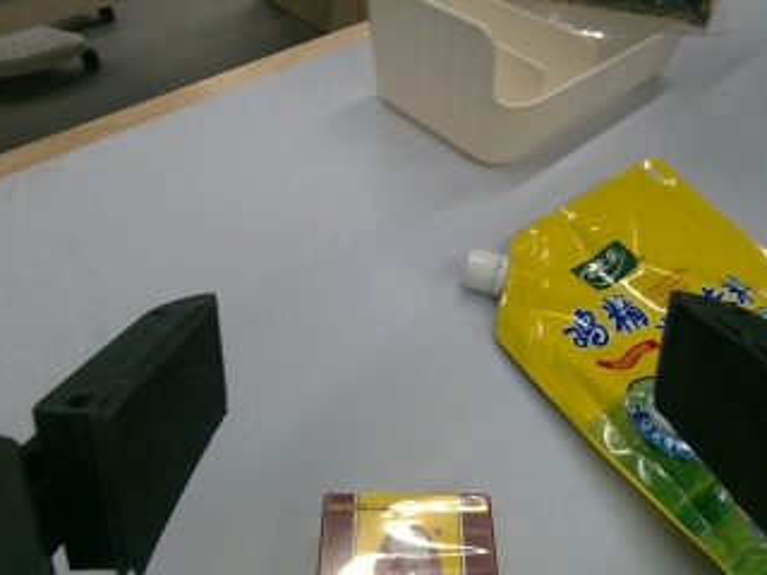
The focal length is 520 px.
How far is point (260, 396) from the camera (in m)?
0.233
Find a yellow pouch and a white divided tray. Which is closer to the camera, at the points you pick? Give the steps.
Yellow pouch: at (638, 243), depth ≈ 27.2 cm
White divided tray: at (518, 68), depth ≈ 31.0 cm
Compare the depths: 27.2 < 31.0
Closer: yellow pouch
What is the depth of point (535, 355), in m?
0.235
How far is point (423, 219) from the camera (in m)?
0.307
